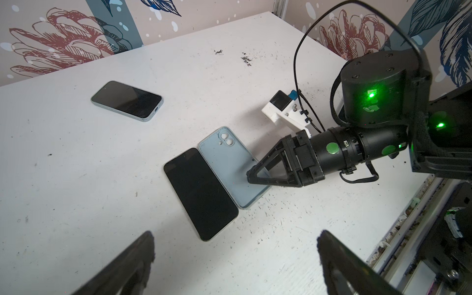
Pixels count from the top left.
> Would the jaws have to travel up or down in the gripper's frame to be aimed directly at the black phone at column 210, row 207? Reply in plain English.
For pointing at the black phone at column 210, row 207, the required vertical shift in the end effector's frame is down.
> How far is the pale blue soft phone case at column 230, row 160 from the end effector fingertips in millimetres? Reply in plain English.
The gap from the gripper tips to the pale blue soft phone case is around 233 mm.
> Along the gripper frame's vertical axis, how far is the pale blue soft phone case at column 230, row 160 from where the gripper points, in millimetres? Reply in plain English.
In the gripper's own frame, the vertical correction needed to align with the pale blue soft phone case at column 230, row 160 is 85 mm down.
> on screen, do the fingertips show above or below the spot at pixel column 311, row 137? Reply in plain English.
In the image, the fingertips are below the spot at pixel column 311, row 137.
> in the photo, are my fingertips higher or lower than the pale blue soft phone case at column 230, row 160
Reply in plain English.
The fingertips are lower in the photo.
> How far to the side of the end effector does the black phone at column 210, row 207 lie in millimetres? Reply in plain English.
The lateral offset of the black phone at column 210, row 207 from the gripper fingertips is 38 mm to the left.
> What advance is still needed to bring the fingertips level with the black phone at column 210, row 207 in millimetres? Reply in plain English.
Projected onto the approach axis, the distance from the fingertips to the black phone at column 210, row 207 comes to 140 mm.
